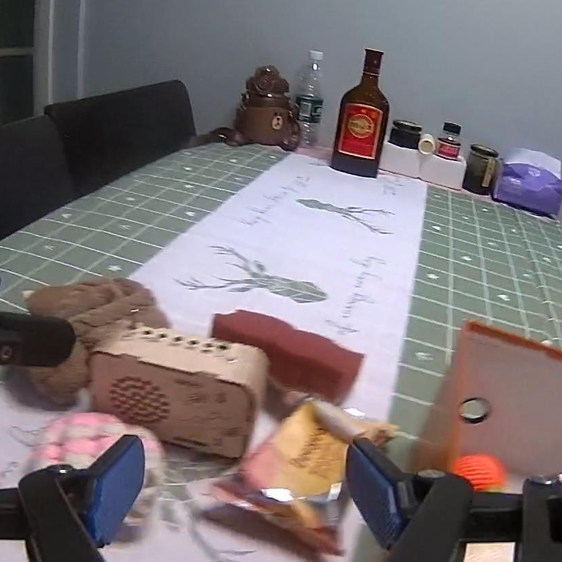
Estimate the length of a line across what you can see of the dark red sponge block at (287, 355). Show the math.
Actual size ≈ 11.9 cm
Opposite edges: (212, 326), (353, 381)
Apparent size = √((353 − 212)² + (381 − 326)²) = 151 px
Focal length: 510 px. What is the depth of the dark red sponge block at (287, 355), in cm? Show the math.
Depth = focal length × actual size ÷ apparent size = 510 × 11.9 ÷ 151 = 40.2 cm
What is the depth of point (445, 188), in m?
0.98
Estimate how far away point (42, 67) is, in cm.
125.3
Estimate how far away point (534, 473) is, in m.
0.35
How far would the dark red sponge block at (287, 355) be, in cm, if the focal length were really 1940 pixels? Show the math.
Depth = focal length × actual size ÷ apparent size = 1940 × 11.9 ÷ 151 = 152.9 cm
